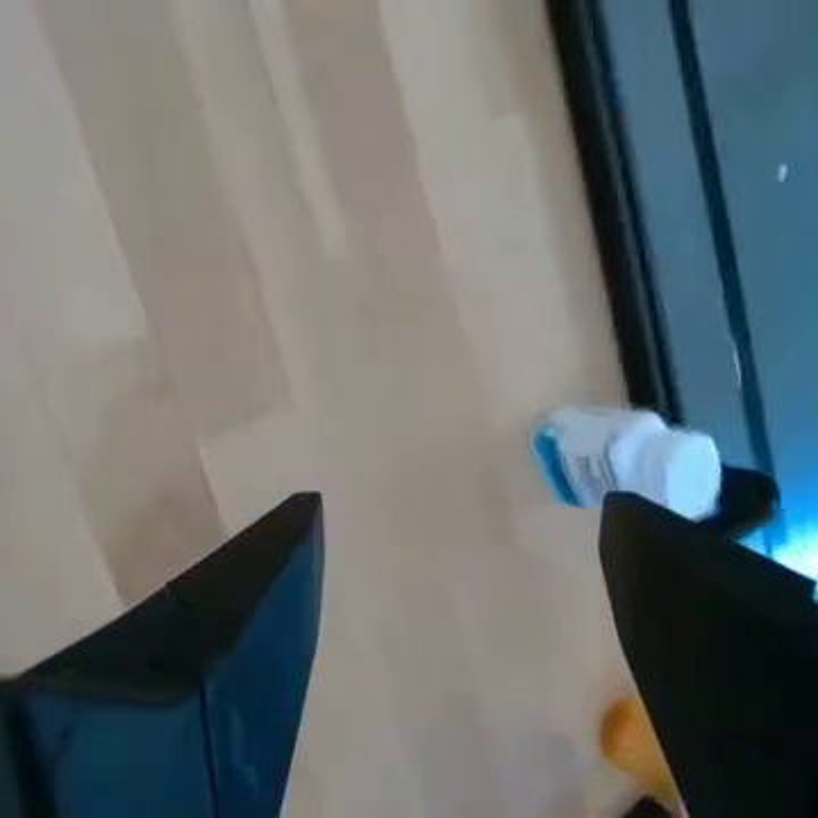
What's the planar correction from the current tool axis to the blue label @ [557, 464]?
The in-plane displacement from the gripper axis to the blue label @ [557, 464] amounts to 7.7 cm to the right and 10.8 cm down.
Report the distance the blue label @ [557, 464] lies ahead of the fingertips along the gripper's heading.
About 24.6 cm, forward only.
